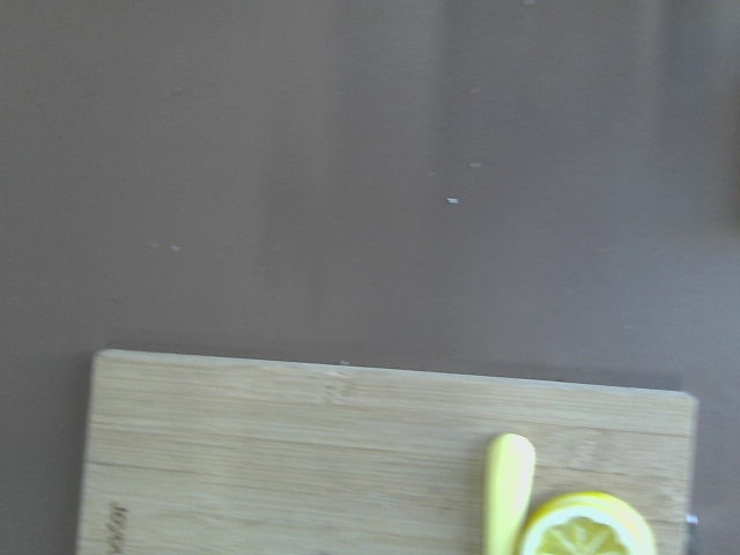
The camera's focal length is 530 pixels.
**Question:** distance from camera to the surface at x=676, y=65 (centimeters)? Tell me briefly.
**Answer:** In camera coordinates, the surface at x=676, y=65 has a depth of 29.3 centimeters.

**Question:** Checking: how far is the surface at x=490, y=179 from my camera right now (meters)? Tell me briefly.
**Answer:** Looking through the camera, the surface at x=490, y=179 is about 0.303 meters away.

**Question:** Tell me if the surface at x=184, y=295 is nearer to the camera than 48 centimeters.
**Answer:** yes

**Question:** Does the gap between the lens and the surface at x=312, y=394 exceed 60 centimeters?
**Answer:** no

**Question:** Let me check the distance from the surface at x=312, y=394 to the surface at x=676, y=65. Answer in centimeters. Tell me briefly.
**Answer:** The real-world distance between the surface at x=312, y=394 and the surface at x=676, y=65 is approximately 27.0 centimeters.

